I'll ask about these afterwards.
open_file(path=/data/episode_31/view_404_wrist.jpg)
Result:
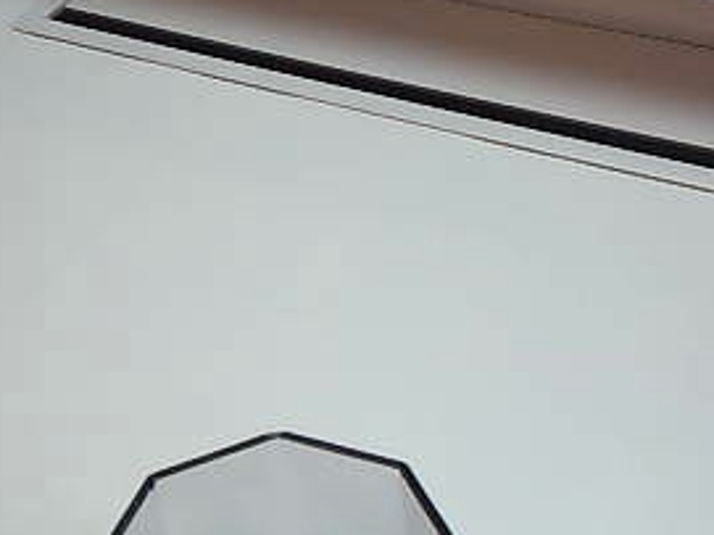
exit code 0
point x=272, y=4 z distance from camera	64.1 centimeters
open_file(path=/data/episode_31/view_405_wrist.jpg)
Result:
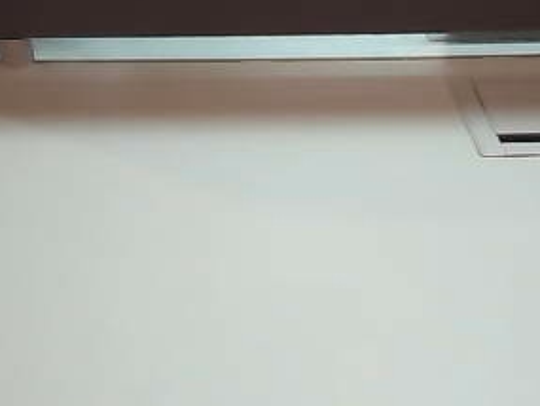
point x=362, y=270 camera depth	39.4 centimeters
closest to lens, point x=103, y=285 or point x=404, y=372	point x=404, y=372
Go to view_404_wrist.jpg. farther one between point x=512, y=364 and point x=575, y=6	point x=575, y=6
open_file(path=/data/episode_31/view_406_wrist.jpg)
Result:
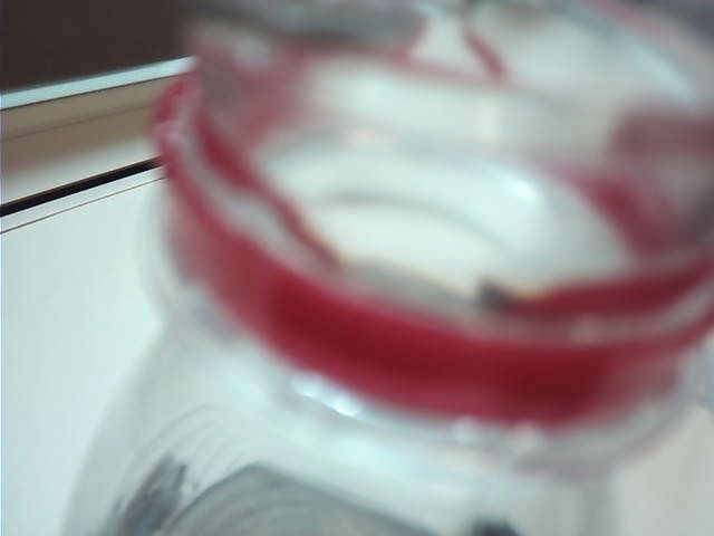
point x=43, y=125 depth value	42.3 centimeters
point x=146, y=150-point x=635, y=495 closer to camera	point x=635, y=495
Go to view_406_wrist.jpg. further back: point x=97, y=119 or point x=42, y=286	point x=97, y=119
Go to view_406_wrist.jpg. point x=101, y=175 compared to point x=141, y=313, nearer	point x=141, y=313
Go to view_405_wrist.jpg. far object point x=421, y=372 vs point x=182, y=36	point x=182, y=36
